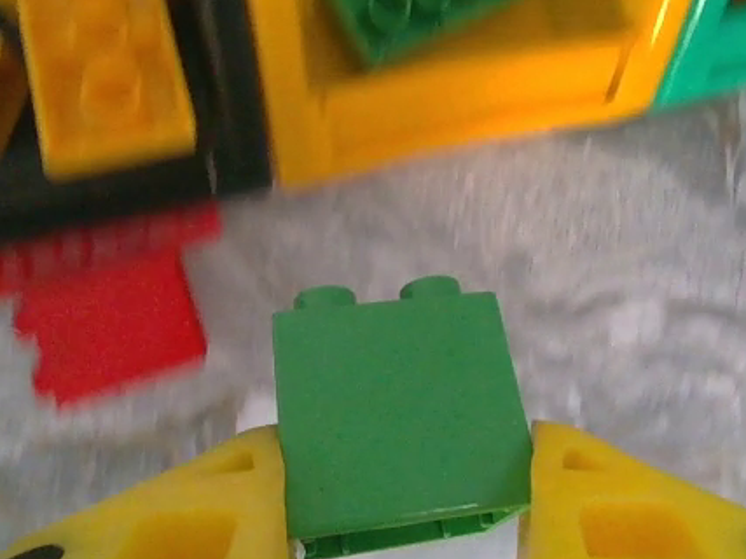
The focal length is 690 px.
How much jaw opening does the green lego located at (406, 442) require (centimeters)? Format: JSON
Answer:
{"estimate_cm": 3.1}
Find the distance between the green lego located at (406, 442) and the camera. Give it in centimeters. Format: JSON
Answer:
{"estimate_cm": 8.5}
